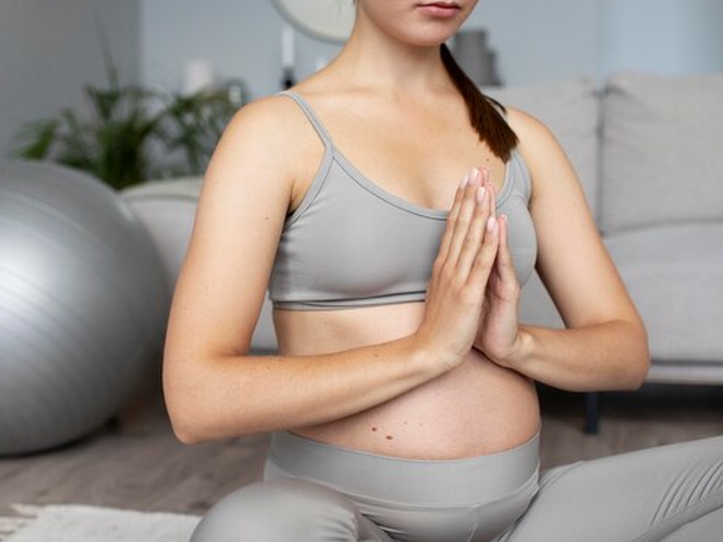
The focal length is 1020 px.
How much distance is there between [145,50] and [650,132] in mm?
3255

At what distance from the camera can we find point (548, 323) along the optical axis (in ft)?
7.99

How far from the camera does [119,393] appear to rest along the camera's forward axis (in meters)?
2.32

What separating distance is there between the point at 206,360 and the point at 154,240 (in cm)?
170

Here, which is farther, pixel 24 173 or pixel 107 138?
pixel 107 138

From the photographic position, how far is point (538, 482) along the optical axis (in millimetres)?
1151

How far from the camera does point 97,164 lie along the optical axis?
384 centimetres

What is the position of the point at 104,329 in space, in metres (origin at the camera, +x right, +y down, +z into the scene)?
(-0.56, 0.13, 2.20)

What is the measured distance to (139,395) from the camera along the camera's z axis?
296 cm

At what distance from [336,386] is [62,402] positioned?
1.38m

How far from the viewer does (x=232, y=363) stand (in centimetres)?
97

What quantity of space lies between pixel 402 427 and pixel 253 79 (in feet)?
15.0

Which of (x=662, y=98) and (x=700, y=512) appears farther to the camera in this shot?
(x=662, y=98)

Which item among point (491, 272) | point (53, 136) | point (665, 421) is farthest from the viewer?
point (53, 136)

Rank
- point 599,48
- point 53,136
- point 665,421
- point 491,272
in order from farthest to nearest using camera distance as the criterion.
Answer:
1. point 599,48
2. point 53,136
3. point 665,421
4. point 491,272

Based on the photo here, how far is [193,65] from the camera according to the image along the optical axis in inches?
187

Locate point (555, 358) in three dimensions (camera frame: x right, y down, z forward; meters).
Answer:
(0.21, 0.09, 1.09)

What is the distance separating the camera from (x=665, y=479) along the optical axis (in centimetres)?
108

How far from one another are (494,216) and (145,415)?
194 centimetres

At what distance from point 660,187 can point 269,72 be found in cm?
286

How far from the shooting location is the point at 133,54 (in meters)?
5.35

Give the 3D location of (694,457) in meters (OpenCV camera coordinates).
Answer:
(0.36, 0.20, 1.10)

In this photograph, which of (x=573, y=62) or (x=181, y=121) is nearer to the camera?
(x=181, y=121)
